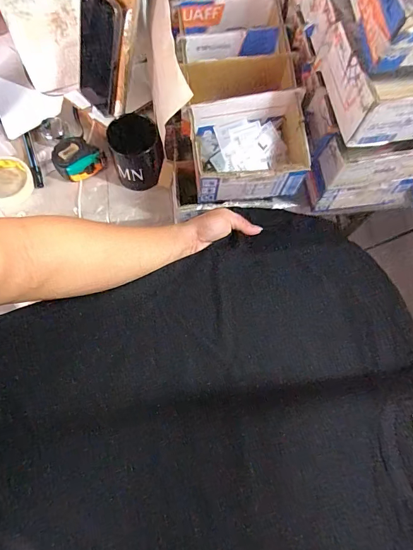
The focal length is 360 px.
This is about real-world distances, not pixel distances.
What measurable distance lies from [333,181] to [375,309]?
202 millimetres

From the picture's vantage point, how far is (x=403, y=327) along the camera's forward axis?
482 millimetres

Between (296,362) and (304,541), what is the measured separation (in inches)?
7.95

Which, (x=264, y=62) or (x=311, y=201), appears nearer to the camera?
(x=264, y=62)

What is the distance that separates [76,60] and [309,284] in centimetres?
57.6

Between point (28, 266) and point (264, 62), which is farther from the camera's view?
point (264, 62)

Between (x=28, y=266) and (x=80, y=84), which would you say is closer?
(x=28, y=266)

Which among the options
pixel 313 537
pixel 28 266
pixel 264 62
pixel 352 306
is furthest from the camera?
pixel 264 62

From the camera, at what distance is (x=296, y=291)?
49.4 cm

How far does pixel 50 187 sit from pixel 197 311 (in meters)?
0.392

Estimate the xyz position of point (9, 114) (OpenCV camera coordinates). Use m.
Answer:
(-0.391, -0.316, 0.724)

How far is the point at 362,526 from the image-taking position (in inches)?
15.91

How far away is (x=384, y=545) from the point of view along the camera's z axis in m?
0.398

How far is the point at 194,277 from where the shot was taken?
0.491 meters

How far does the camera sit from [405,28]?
1.264 ft

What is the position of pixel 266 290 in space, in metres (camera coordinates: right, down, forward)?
(0.080, 0.023, 0.492)

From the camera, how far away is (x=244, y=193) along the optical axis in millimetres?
559

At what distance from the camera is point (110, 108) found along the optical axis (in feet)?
2.124

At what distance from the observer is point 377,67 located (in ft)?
1.444

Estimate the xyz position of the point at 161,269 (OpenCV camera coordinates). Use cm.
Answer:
(-6.0, -0.6, 49.0)

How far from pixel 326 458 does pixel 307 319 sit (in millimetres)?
167

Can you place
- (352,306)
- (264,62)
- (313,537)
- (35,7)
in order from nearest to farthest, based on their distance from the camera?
(313,537), (352,306), (264,62), (35,7)

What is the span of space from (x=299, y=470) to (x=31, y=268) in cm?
37.9
